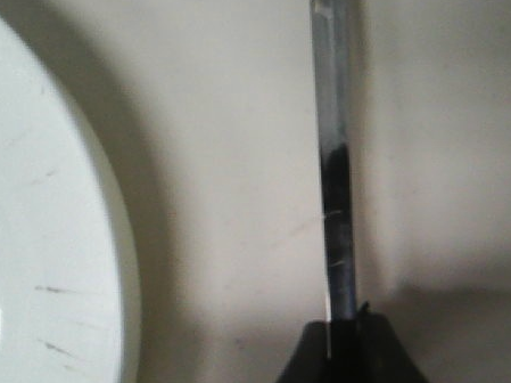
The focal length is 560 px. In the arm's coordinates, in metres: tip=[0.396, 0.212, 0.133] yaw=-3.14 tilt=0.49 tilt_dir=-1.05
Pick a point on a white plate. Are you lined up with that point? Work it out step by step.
White plate: pixel (56, 258)
Going straight down, the gripper lands at: (362, 352)
Error right in the picture ≈ -0.075 m
Error up in the picture ≈ 0.023 m
Picture right, in the arm's axes = (cos(yaw), sin(yaw)) = (cos(-3.14), sin(-3.14)) = (-1.000, -0.002)
Picture up, in the arm's axes = (-sin(yaw), cos(yaw)) = (0.002, -1.000)
Move = error right · picture right + error up · picture up = -0.075 · (-1.000, -0.002) + 0.023 · (0.002, -1.000) = (0.075, -0.023) m
New position = tip + move = (0.396, 0.212) + (0.075, -0.023) = (0.471, 0.189) m
Length of the move = √(0.075² + (-0.023)²) = 0.078 m
Lined up (within 0.02 m)? 0.078 ≥ 0.02, so no
